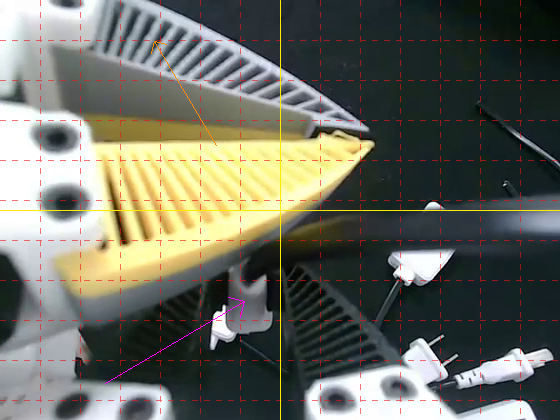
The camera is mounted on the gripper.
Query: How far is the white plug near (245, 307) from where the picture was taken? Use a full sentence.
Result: The camera is separated from the white plug near (245, 307) by 11.6 cm.
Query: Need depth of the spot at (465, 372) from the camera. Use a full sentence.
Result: The spot at (465, 372) has a depth from the camera of 22.5 cm.
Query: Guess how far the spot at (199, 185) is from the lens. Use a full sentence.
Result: As far as I can tell, the spot at (199, 185) is 6.8 cm from the camera.
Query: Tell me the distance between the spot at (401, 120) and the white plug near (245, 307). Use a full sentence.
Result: The 3D distance between the spot at (401, 120) and the white plug near (245, 307) comes to 24.6 cm.
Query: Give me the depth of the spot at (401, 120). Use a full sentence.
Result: The scene depth at the spot at (401, 120) is 31.5 cm.
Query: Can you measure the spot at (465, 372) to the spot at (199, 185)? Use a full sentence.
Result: The spot at (465, 372) and the spot at (199, 185) sit about 22.0 cm from each other.
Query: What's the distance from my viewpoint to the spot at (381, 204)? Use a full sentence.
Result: In this image, the depth of the spot at (381, 204) is roughly 28.0 cm.
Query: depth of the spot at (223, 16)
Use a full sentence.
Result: Measured from the camera, the spot at (223, 16) is 36.8 cm away.
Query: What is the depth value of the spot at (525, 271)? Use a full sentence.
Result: The range from the camera to the spot at (525, 271) is 25.9 cm.
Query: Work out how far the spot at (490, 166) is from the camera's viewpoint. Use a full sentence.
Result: In this image, the depth of the spot at (490, 166) is roughly 29.7 cm.
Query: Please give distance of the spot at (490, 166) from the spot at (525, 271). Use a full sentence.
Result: The actual distance between the spot at (490, 166) and the spot at (525, 271) is close to 8.1 cm.
